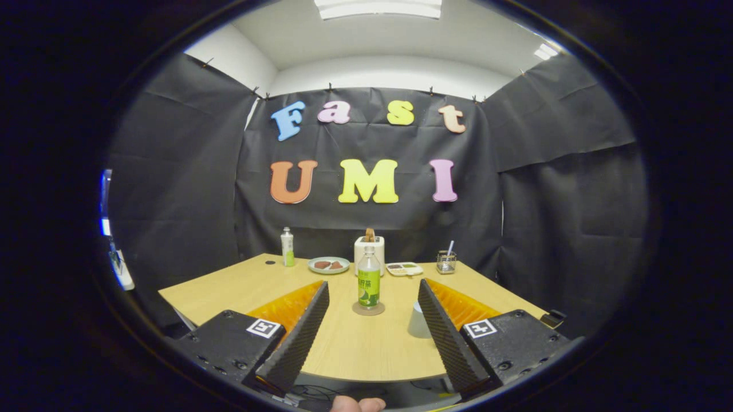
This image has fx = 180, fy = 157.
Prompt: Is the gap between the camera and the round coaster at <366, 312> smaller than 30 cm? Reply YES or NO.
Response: NO.

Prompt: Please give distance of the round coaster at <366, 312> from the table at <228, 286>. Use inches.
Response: Roughly 19.2 in.

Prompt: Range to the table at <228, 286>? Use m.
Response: Roughly 0.436 m.

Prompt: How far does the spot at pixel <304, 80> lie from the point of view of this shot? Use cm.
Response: Roughly 124.1 cm.

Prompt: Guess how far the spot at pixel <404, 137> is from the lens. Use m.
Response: Roughly 1.082 m.

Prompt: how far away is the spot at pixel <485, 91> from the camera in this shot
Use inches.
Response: Roughly 45.2 in.

